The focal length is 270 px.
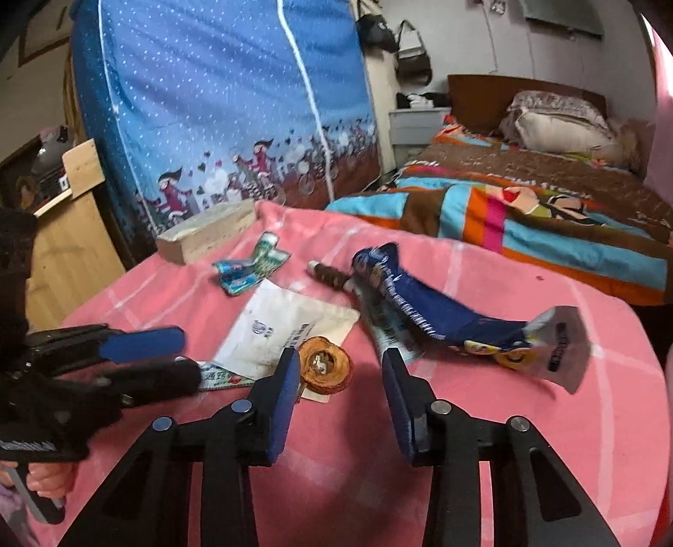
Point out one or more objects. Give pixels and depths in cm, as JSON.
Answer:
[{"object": "brown stick", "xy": [328, 273], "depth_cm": 19.9}, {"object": "striped blanket", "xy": [538, 221], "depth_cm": 38.2}, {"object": "long blue snack wrapper", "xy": [428, 309], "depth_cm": 13.3}, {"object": "crumpled teal wrapper", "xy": [251, 269], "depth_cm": 22.0}, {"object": "white paper", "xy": [286, 331], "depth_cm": 14.8}, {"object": "round brown peel", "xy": [324, 366], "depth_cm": 12.3}]

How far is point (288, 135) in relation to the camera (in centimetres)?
93.4

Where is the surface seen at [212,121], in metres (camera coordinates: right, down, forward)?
(-0.380, -0.471, 0.679)

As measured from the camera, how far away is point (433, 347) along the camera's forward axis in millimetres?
130

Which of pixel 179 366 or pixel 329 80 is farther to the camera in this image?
pixel 329 80

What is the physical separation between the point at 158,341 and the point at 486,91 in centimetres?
240.0

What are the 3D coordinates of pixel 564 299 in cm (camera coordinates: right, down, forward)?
(15.8, 1.6, 13.8)

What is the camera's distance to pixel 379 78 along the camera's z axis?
1.61 m

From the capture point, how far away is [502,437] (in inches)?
2.34

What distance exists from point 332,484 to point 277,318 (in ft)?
0.32

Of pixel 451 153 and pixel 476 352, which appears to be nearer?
pixel 476 352

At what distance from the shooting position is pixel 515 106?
1.24m

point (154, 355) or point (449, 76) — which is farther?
point (449, 76)

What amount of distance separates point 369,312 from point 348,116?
4.564 feet

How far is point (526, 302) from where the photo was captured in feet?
0.47

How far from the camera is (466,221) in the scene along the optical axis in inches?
16.86

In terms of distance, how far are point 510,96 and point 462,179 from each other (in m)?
1.65

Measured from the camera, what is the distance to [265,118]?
831 mm
